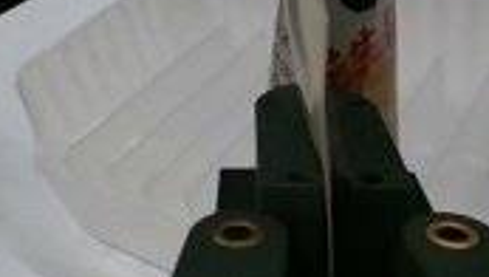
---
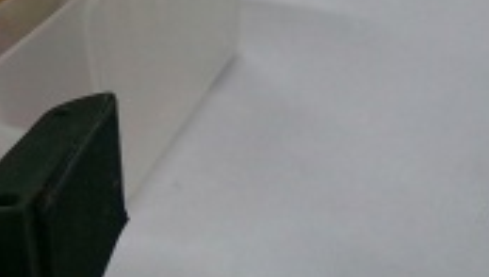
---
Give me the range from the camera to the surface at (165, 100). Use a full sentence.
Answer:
The distance between the camera and the surface at (165, 100) comes out to 22.6 centimetres.
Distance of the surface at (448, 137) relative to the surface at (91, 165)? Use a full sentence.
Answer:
In the real scene, the surface at (91, 165) and the surface at (448, 137) are separated by 18.4 centimetres, point to point.
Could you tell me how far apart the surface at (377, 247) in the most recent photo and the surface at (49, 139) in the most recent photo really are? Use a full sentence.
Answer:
distance from the surface at (377, 247) in the most recent photo to the surface at (49, 139) in the most recent photo is roughly 14.3 centimetres
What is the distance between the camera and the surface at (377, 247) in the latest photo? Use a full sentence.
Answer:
Measured from the camera, the surface at (377, 247) in the latest photo is 20.5 centimetres away.
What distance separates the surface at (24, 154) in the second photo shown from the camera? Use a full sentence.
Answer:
The image puts the surface at (24, 154) in the second photo shown at a depth of 8.1 centimetres.
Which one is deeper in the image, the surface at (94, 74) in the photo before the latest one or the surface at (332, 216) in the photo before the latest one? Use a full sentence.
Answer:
Comparing the surface at (332, 216) in the photo before the latest one with the surface at (94, 74) in the photo before the latest one, the object at greater depth is the surface at (94, 74) in the photo before the latest one.
